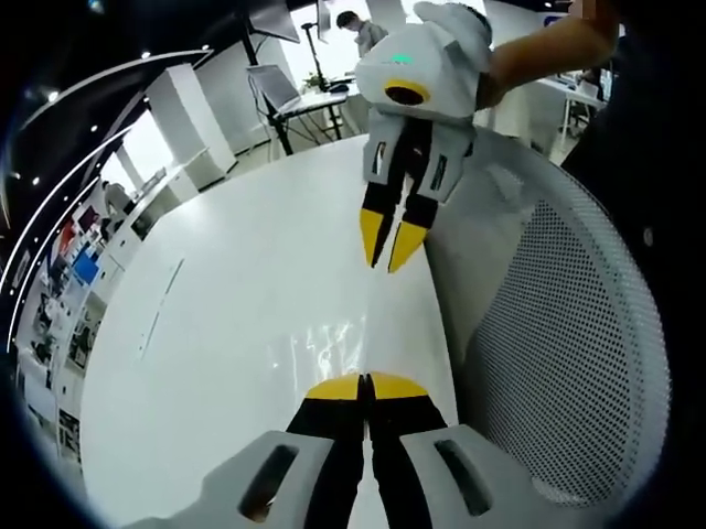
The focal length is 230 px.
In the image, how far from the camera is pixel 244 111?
3.44m

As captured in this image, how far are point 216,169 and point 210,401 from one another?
4.32 m

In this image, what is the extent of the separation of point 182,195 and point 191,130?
5.300 ft

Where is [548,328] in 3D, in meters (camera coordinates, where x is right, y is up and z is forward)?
(0.159, -0.054, 0.145)

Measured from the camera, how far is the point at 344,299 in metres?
0.29

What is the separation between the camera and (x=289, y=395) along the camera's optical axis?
224 mm

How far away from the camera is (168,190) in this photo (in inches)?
82.69

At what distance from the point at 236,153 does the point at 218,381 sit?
5.16m

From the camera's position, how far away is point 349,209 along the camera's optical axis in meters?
0.41

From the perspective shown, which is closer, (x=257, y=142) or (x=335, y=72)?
(x=335, y=72)

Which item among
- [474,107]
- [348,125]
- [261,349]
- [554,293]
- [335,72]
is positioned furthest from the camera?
[335,72]

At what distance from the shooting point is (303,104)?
28.80 inches

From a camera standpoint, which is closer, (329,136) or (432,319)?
(432,319)

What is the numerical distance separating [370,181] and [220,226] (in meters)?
0.52

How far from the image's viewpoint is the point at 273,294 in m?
0.33

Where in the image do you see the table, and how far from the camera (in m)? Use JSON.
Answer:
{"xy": [243, 287], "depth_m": 0.355}

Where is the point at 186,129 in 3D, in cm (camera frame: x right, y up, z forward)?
(-302.6, 238.1, 271.9)

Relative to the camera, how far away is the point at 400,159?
0.550 feet
